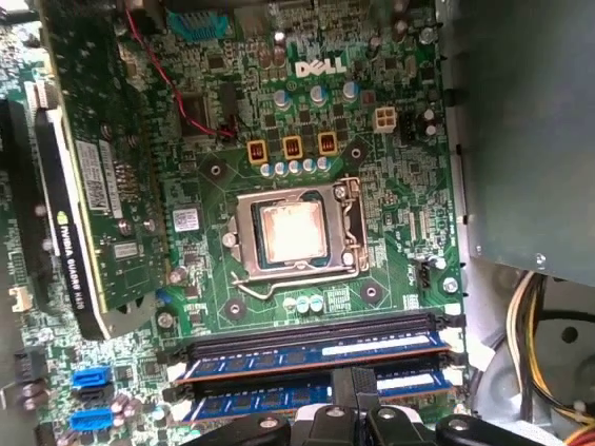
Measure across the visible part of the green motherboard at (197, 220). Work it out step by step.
Real span ≈ 24.3 cm
Opposite edges: (4, 239), (451, 196)
Span in the image = √((451 − 4)² + (239 − 196)²) = 449 px
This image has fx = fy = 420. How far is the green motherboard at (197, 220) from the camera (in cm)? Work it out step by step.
Depth = focal length × real span / span in the image = 420 × 24.3 / 449 = 22.7 cm
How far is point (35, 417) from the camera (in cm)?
23.1
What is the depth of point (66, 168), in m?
0.150
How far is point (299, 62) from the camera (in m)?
0.216
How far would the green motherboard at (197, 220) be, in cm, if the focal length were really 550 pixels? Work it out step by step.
Depth = focal length × real span / span in the image = 550 × 24.3 / 449 = 29.8 cm
